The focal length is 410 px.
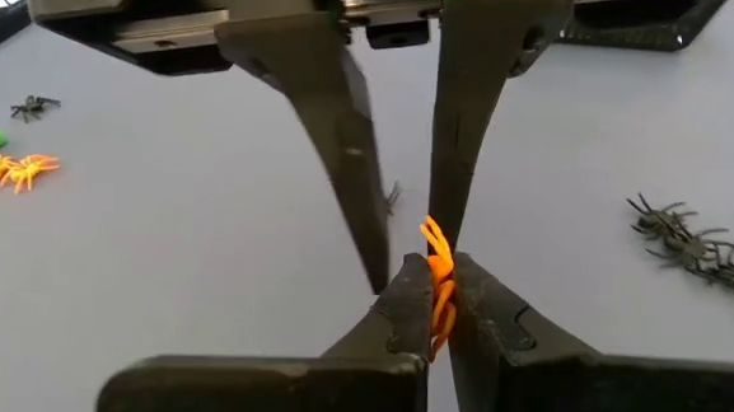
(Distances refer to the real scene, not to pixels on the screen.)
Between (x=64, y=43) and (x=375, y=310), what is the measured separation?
498 millimetres

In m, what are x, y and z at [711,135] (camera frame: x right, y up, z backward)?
(0.211, 0.043, -0.242)

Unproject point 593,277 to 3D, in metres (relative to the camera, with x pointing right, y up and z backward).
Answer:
(0.105, -0.033, -0.186)

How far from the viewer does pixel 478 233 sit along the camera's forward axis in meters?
0.210

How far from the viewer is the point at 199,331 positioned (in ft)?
0.616

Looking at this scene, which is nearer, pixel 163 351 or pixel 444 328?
pixel 444 328

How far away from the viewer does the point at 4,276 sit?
22.1 cm

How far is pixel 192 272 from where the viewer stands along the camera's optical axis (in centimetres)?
21.1

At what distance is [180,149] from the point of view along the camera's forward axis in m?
0.282

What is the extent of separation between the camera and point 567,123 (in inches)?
10.33

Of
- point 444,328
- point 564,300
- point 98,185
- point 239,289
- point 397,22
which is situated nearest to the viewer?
point 444,328

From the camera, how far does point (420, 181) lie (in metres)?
0.240

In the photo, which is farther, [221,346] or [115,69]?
[115,69]

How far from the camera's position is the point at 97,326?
0.639 ft

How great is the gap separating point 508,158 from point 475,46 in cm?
15.9

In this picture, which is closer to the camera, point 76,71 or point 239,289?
point 239,289

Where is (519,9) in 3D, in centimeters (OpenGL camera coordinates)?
(3.5, 4.5, -9.2)

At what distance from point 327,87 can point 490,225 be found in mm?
137

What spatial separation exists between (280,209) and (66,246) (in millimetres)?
119

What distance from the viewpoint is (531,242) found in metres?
0.203

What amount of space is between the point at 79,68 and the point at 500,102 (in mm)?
371

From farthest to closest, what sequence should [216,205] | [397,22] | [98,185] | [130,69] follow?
[130,69] → [98,185] → [216,205] → [397,22]

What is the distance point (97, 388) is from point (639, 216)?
0.265 meters
